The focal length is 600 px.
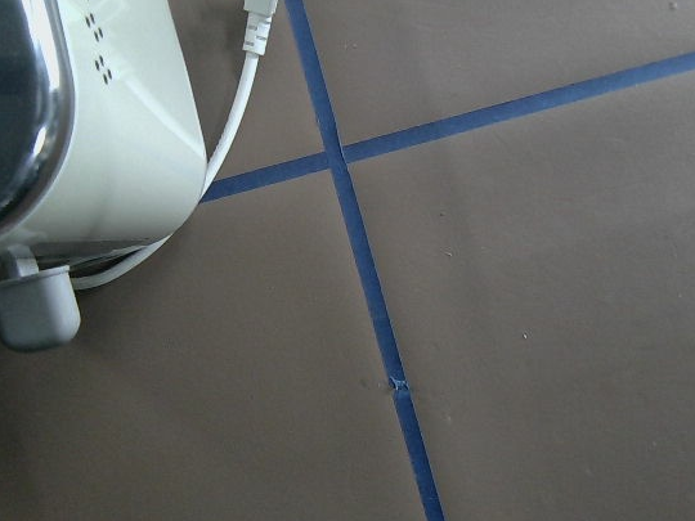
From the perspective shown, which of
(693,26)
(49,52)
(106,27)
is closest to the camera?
(49,52)

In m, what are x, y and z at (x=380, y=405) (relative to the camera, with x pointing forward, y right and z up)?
(0.339, 0.019, -0.082)

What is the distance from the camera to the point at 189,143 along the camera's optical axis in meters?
0.284

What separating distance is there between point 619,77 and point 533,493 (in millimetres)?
241

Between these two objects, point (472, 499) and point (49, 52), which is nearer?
point (49, 52)

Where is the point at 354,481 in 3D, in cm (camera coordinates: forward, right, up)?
(34.0, 0.4, -12.6)

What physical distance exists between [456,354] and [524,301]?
0.161 feet

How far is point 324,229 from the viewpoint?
1.103 feet

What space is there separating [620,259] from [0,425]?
361 mm

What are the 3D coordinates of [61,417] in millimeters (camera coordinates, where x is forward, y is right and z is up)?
(340, -160, -88)

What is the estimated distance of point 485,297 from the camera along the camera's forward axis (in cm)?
33.7

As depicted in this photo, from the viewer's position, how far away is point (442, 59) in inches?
13.09

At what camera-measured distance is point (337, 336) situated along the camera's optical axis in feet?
1.109

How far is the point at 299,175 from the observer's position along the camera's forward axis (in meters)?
0.336

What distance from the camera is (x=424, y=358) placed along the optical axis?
338 mm

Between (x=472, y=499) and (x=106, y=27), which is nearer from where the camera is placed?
(x=106, y=27)

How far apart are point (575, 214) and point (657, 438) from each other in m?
0.138

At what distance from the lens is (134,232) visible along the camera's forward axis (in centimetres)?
25.4

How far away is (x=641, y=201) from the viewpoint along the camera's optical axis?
33.4cm

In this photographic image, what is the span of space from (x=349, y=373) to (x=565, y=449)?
0.431ft

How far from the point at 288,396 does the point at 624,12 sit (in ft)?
0.944

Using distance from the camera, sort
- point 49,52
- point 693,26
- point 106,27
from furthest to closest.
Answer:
1. point 693,26
2. point 106,27
3. point 49,52

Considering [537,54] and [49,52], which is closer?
[49,52]
